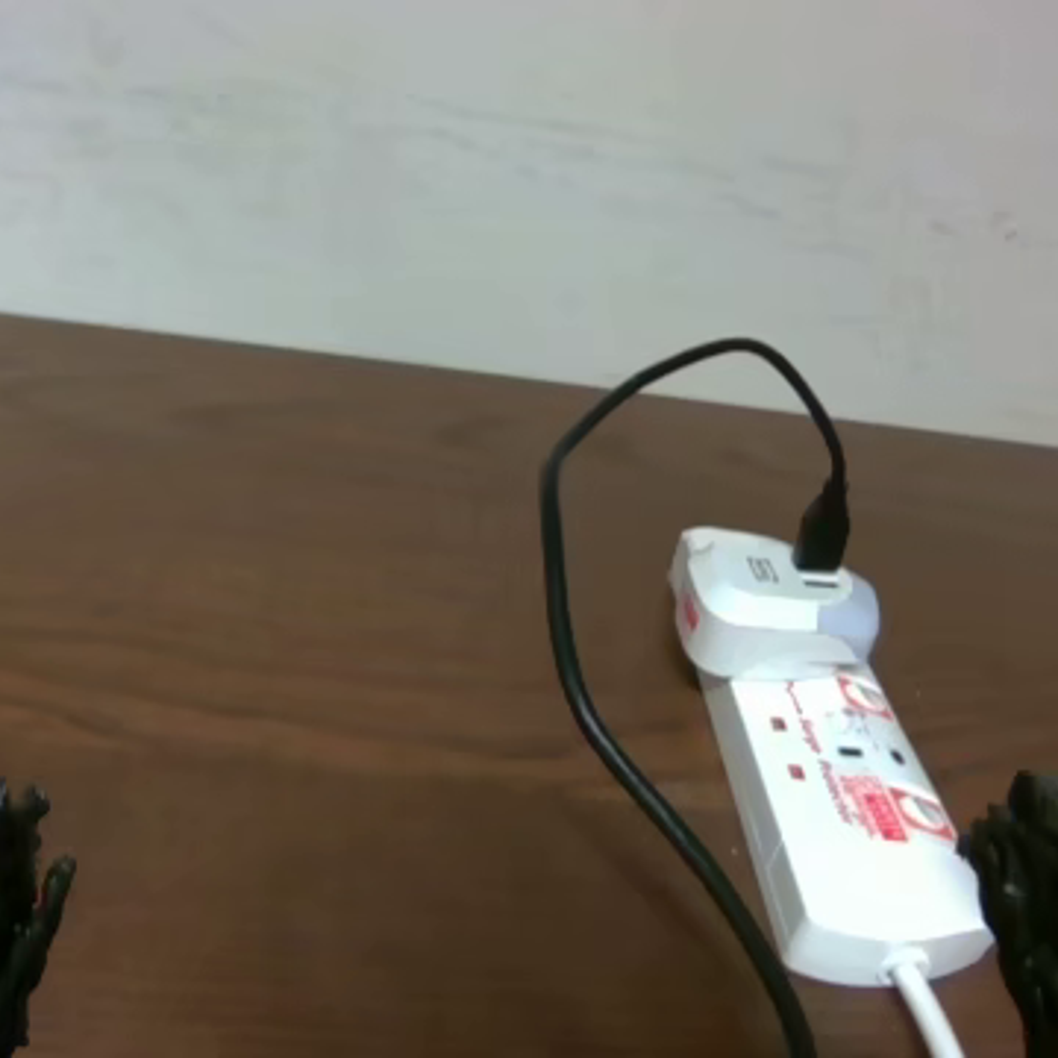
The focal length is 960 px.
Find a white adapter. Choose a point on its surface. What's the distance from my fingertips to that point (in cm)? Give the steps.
Where the fingertips would meet: pixel (488, 874), depth: about 9.5 cm
White adapter: pixel (868, 880), depth: about 27.2 cm
Ahead = object depth - fingertip depth = 27.2 - 9.5 = 17.7 cm
Right of the fingertips: about 10.9 cm
Down from the fingertips: about 6.7 cm
Distance = sqrt(ahead^2 + right^2 + down^2) = sqrt(17.7^2 + 10.9^2 + 6.7^2) = 21.8 cm
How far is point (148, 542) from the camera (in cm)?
41.1
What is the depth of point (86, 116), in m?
0.54
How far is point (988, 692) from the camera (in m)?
0.40
